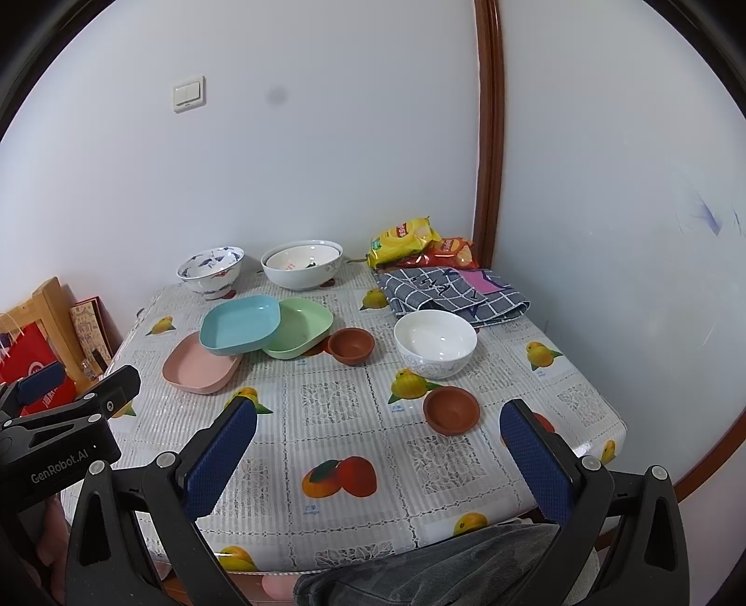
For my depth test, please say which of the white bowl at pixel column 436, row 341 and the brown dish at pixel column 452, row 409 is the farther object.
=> The white bowl.
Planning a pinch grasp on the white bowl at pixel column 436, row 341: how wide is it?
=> 11.7 centimetres.
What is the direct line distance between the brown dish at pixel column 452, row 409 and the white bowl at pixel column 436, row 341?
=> 12.9 centimetres.
